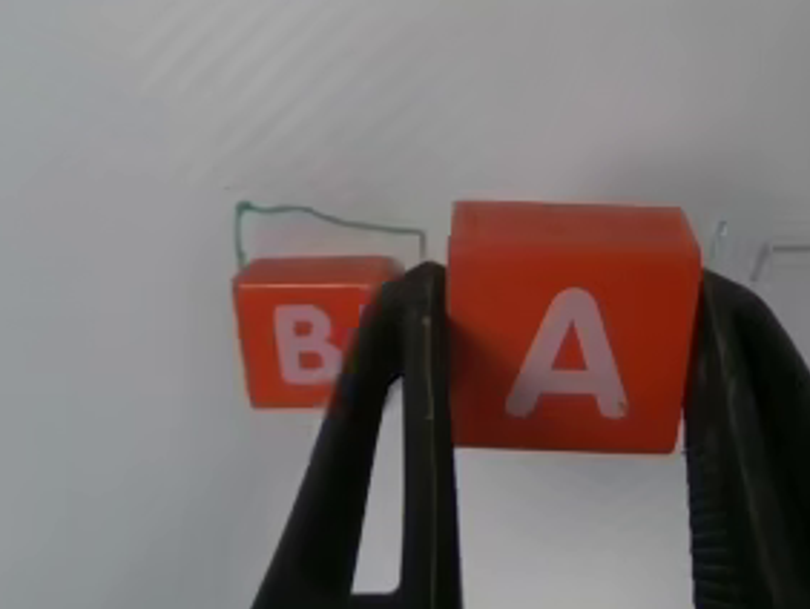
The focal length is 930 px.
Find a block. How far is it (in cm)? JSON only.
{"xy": [570, 277], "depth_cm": 10.9}
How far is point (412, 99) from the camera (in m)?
0.183
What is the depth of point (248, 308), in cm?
18.7
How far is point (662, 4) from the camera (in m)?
0.173
